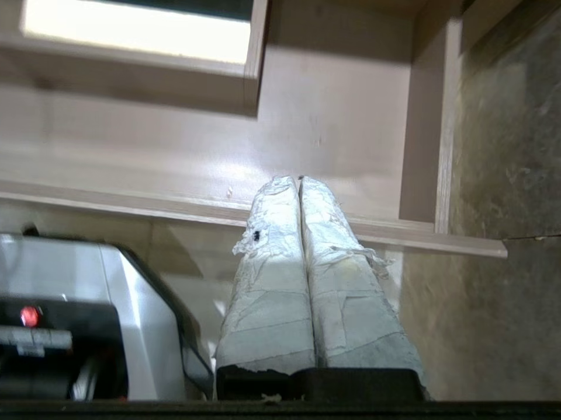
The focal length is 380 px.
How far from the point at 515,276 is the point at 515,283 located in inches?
0.40

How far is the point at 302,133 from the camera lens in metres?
0.613

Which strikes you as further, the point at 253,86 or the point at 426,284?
the point at 426,284

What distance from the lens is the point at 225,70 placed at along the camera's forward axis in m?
0.489

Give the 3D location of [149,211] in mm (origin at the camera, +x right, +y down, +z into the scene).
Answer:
(-133, 2, 379)

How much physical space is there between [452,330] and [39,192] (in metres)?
0.637

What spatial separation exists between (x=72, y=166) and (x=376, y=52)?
52.4 centimetres

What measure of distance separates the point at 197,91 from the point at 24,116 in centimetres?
28.0

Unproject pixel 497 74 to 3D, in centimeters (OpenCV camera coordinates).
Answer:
(33.9, -21.2, 60.5)

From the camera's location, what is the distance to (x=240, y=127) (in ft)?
1.983

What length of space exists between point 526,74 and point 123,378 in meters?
0.738

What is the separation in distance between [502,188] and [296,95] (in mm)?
340

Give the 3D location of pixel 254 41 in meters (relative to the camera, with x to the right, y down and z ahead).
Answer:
(-0.035, -0.225, 0.502)

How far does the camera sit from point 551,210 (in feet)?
1.533

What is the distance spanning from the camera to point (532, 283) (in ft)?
1.598

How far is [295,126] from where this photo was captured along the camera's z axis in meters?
0.613

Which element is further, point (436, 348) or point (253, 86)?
point (436, 348)

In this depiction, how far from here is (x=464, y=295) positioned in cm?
62.4

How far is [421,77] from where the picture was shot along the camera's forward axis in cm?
59.4

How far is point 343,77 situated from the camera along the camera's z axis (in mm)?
629
